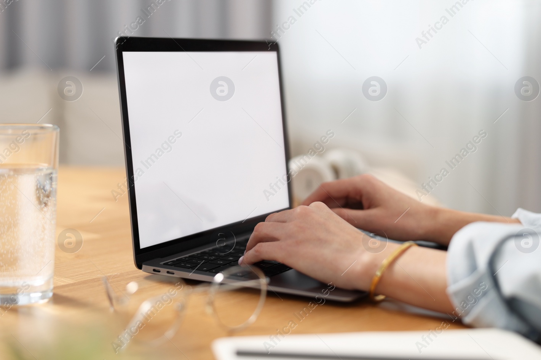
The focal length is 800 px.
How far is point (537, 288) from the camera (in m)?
0.599
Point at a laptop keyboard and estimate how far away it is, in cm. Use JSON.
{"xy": [224, 260], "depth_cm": 75.8}
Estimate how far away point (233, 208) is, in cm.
86.7
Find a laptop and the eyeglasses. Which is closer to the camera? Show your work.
Laptop: pixel (205, 155), depth ≈ 82.9 cm
Eyeglasses: pixel (176, 305), depth ≈ 60.4 cm
Compare the depths: 60.4 < 82.9
Closer to the camera: eyeglasses
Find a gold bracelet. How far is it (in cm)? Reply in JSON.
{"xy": [385, 267], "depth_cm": 66.2}
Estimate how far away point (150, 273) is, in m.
0.747
